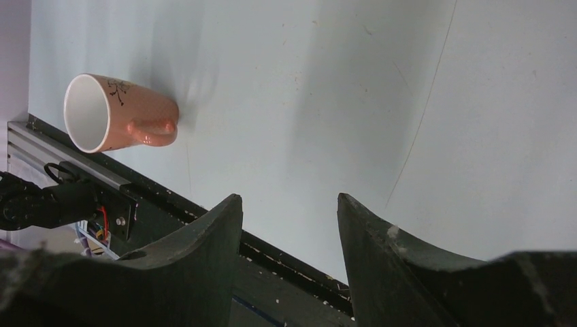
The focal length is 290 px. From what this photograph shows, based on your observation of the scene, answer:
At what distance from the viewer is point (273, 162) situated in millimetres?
327

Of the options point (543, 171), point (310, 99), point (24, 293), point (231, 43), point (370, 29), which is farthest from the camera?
point (231, 43)

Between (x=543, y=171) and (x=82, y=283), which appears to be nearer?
(x=82, y=283)

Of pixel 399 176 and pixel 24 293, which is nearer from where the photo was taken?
pixel 24 293

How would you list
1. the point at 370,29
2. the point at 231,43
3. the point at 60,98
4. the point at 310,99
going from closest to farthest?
the point at 370,29 < the point at 310,99 < the point at 231,43 < the point at 60,98

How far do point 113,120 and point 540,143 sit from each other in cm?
37.5

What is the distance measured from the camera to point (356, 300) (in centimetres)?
10.8

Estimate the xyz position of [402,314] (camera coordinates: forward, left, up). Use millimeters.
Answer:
(65, -25, -33)

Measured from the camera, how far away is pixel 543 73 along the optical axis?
8.40 inches

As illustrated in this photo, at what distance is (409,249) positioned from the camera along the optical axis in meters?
0.077

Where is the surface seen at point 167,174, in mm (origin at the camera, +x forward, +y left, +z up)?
(408, 173, -13)

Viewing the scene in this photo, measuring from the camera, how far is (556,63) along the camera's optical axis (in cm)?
20.9

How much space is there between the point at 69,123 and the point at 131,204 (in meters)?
0.155

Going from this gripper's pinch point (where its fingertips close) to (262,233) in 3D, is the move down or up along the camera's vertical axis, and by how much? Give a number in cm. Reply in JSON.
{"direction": "down", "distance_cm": 6.4}

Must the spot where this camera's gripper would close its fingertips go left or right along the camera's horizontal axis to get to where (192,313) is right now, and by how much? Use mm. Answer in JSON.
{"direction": "left", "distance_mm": 24}

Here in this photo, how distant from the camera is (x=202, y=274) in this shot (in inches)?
3.16

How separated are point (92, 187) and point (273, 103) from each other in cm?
34.9

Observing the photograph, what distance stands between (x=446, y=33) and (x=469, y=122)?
7.6 cm

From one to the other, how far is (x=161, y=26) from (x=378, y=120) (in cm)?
30.6

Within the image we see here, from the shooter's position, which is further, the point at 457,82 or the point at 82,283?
the point at 457,82

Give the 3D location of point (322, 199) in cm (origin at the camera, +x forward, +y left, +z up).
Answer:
(30.6, -3.3, -3.6)

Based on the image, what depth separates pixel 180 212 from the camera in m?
0.414

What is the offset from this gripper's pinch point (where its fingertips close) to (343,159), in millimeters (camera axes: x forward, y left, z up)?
(141, -53, 22)

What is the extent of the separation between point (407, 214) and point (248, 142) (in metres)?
0.186

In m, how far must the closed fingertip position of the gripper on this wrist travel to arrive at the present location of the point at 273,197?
0.186

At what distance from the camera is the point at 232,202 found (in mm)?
125

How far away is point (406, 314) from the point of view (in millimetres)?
63
